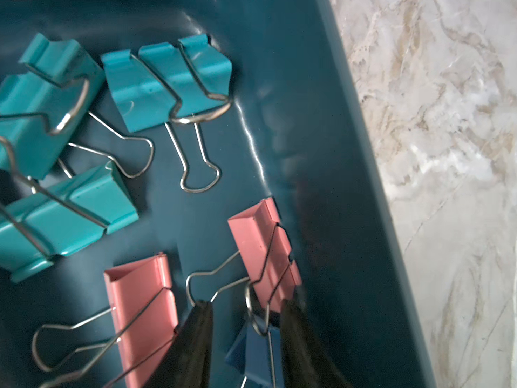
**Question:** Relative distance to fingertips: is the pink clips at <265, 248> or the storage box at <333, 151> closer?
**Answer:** the pink clips

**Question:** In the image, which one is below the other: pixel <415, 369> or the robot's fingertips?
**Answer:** pixel <415, 369>

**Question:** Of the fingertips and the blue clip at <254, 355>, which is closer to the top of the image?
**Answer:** the fingertips

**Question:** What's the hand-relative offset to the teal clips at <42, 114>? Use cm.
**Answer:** 7.7 cm to the left, 6.8 cm up and 2.5 cm forward

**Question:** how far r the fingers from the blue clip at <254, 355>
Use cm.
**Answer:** 4.3 cm

